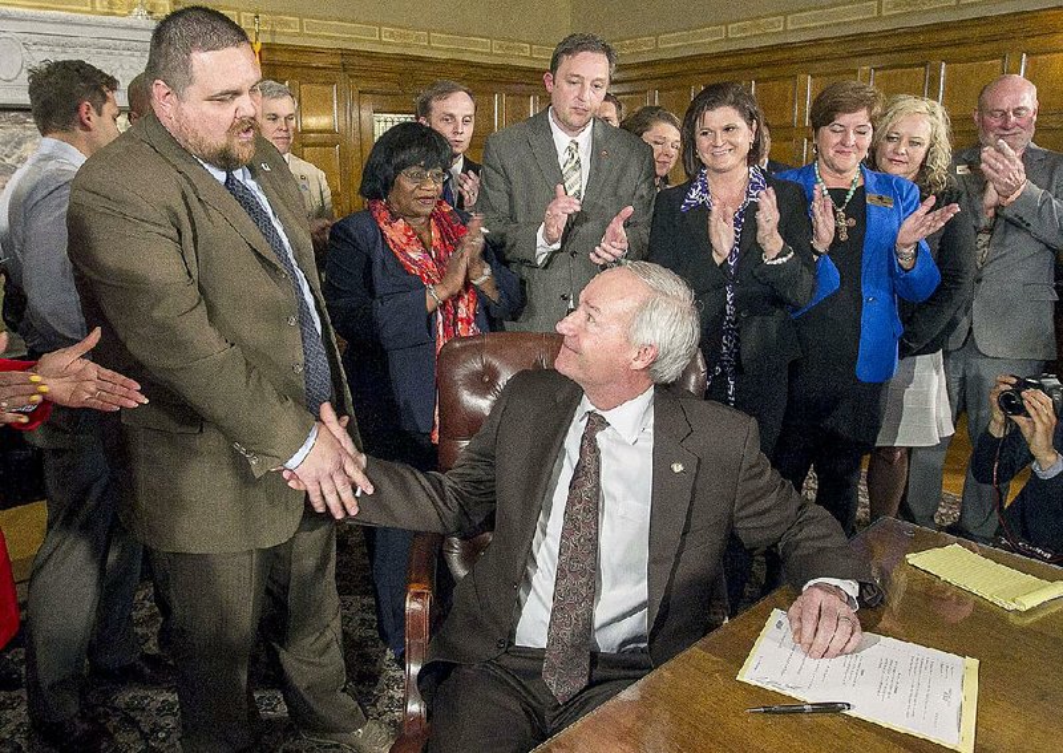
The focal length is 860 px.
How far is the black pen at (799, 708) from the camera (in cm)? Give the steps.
Edges: (747, 709), (851, 707)
Physical size across the view ≈ 13.8 cm
Apparent size = √((851 − 747)² + (709 − 707)²) = 104 px
Depth = focal length × physical size / apparent size = 860 × 13.8 / 104 = 114.1 cm
